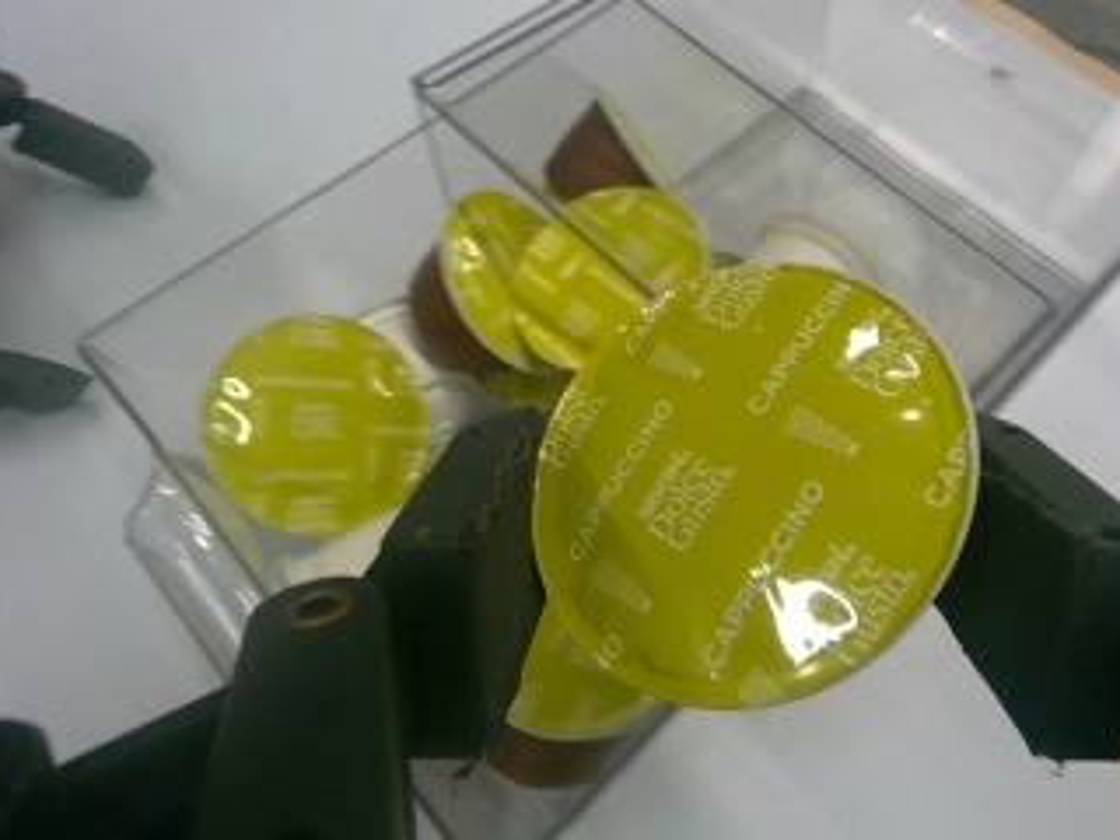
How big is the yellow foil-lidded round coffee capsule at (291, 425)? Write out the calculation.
Actual size ≈ 5.0 cm
Opposite edges: (204, 425), (425, 425)
Size in pixels = 425 - 204 = 221 px
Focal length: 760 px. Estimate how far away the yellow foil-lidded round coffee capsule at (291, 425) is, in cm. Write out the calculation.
Depth = focal length * actual size / size in pixels = 760 * 5.0 / 221 = 17.2 cm
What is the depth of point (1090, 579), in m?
0.066
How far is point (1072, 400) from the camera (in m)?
0.286
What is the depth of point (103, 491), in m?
0.250
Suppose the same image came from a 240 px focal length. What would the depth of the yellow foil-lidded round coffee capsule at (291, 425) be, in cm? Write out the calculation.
Depth = focal length * actual size / size in pixels = 240 * 5.0 / 221 = 5.4 cm
